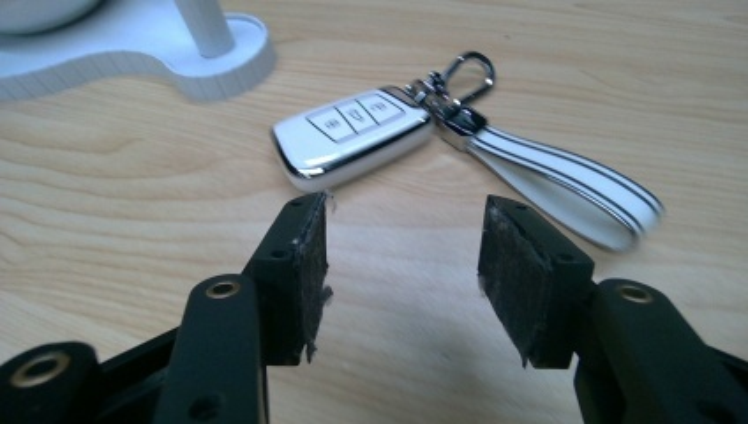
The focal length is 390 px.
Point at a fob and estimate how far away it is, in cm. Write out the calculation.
Location: (341, 138)
Edge pixels: (281, 161), (427, 113)
Size in the image = sqrt((427 - 281)^2 + (161 - 113)^2) = 154 px
True size ≈ 6.5 cm
Depth = focal length * true size / size in the image = 390 * 6.5 / 154 = 16.5 cm
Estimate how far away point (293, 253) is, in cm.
7.4
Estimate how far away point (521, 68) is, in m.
0.201
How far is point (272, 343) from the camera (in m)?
0.076
